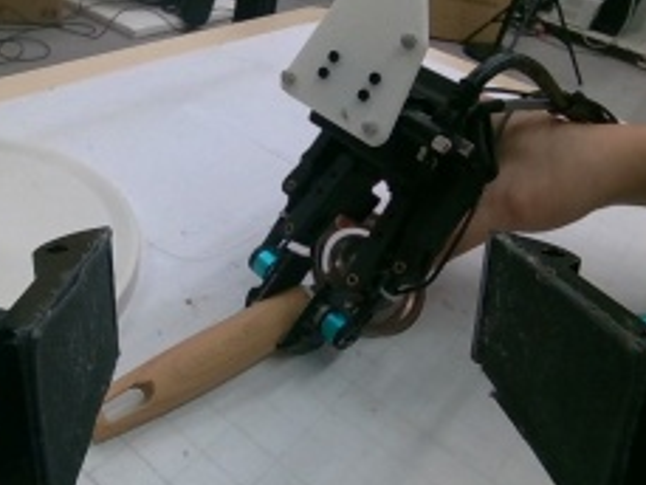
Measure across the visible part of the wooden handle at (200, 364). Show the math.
Real size ≈ 2.3 cm
Endpoints: (187, 341), (213, 388)
Size in pixels = √((213 − 187)² + (388 − 341)²) = 54 px
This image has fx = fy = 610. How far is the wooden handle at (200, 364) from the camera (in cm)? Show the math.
Depth = focal length × real size ÷ size in pixels = 610 × 2.3 ÷ 54 = 26.0 cm
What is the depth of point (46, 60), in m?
2.057
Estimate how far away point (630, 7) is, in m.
3.159
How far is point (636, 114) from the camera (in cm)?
251.6
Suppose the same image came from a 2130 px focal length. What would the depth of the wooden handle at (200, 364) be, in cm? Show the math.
Depth = focal length × real size ÷ size in pixels = 2130 × 2.3 ÷ 54 = 90.7 cm
